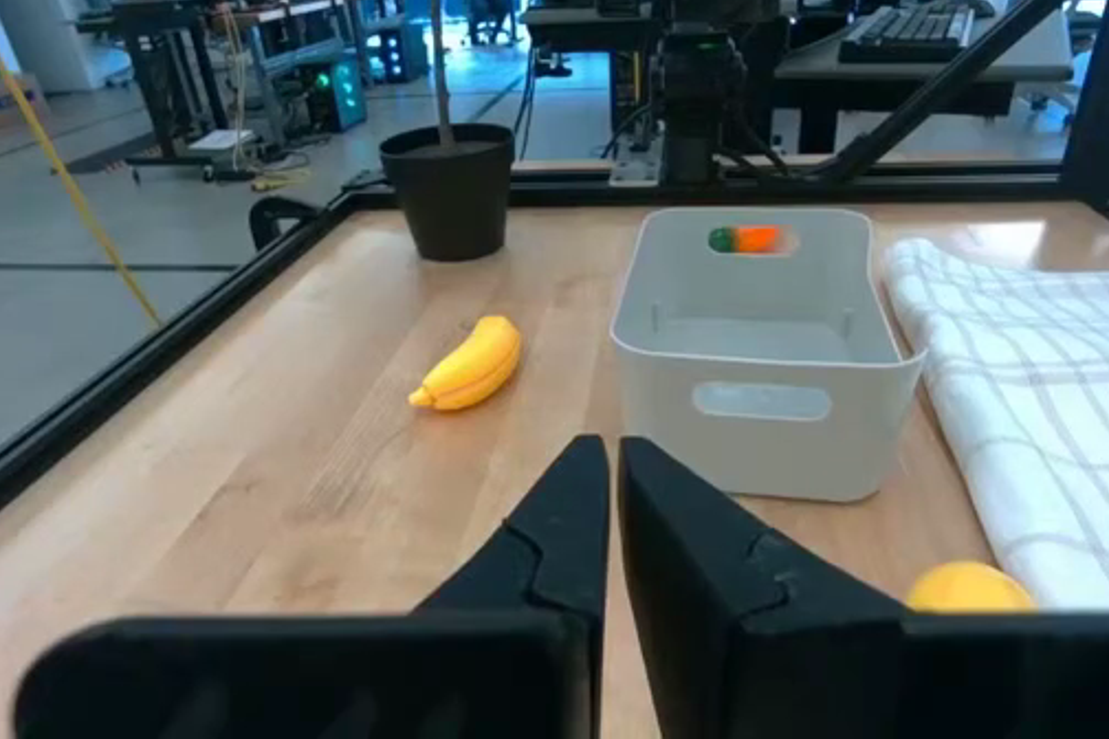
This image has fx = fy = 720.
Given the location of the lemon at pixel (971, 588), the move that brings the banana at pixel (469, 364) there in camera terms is 7.8 inches right, 3.0 inches down and 6.9 inches back.
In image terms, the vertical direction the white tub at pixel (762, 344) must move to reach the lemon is down.
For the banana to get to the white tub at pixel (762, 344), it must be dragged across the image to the right.
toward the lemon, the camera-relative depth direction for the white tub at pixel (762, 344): closer
